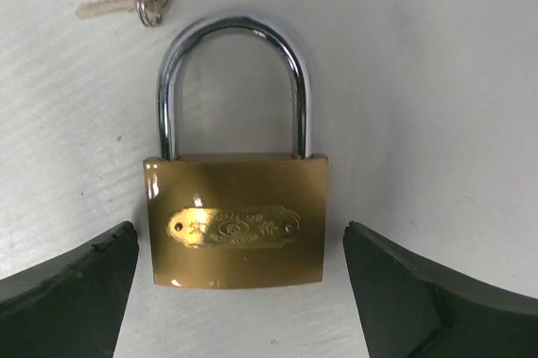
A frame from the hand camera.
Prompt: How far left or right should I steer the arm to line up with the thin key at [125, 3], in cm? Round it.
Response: Close to 4 centimeters to the left.

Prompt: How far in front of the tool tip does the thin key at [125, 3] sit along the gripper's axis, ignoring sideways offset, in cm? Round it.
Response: 5 centimeters forward.

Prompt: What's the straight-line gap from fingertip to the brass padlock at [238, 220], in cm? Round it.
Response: 2 centimeters away.

